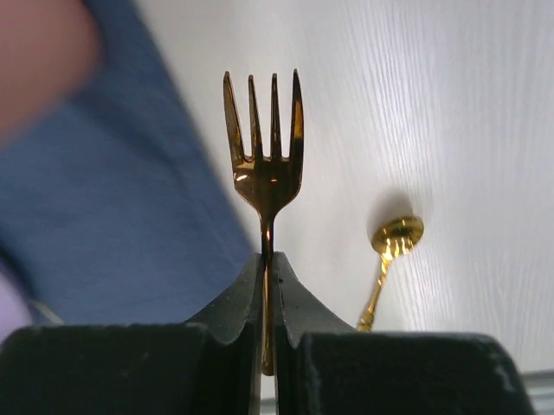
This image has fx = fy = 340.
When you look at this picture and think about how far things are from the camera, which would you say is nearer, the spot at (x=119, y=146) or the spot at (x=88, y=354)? the spot at (x=88, y=354)
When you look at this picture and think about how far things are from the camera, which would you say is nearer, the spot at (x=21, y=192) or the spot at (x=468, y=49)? the spot at (x=468, y=49)
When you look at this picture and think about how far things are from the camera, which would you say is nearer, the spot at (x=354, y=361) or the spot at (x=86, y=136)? the spot at (x=354, y=361)
